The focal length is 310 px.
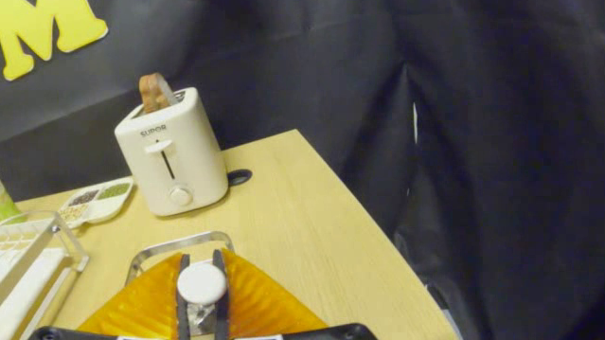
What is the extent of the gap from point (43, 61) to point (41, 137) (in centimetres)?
23.6

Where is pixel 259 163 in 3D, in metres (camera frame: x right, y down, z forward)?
(-0.076, -0.013, 0.543)

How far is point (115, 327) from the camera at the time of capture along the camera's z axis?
0.074m

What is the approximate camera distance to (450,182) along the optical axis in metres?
0.732

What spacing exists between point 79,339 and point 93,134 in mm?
721

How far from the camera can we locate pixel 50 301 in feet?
0.694

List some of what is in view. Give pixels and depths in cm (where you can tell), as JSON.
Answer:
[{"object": "divided tray", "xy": [97, 200], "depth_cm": 46.7}, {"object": "white toaster", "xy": [171, 154], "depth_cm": 35.5}, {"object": "orange ribbed basket", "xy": [148, 310], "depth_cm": 8.9}, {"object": "white spoon", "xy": [202, 281]}]

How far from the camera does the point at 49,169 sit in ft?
1.964

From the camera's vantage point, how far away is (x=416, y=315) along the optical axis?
18.6cm

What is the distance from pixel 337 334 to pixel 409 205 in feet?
3.012

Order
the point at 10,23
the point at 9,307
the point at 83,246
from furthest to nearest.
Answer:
the point at 10,23 > the point at 83,246 > the point at 9,307

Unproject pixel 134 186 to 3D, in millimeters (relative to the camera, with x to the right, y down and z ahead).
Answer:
(-323, 43, 533)

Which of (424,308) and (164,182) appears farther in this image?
(164,182)

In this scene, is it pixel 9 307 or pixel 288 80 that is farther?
pixel 288 80

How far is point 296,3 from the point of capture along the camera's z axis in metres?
0.616

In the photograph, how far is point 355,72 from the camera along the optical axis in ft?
2.357

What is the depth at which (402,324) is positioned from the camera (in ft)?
0.599
